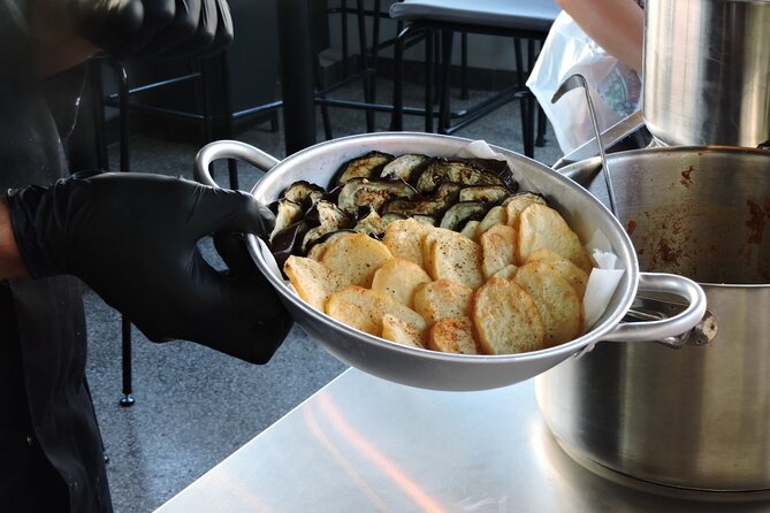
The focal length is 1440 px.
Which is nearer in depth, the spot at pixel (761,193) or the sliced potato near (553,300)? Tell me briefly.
Closer: the sliced potato near (553,300)
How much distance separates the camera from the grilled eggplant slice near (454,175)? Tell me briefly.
124.1 centimetres, roughly.
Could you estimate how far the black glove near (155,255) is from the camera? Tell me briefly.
The depth is 112.1 centimetres.
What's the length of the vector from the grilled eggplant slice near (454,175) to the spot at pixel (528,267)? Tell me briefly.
approx 14.4 centimetres
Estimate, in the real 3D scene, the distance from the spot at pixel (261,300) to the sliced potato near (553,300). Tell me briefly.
roughly 22.7 centimetres
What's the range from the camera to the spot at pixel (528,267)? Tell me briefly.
Around 113.3 centimetres.
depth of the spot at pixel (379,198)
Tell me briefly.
About 121.5 centimetres.
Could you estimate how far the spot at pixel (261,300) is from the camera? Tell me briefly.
Its depth is about 113.5 centimetres.
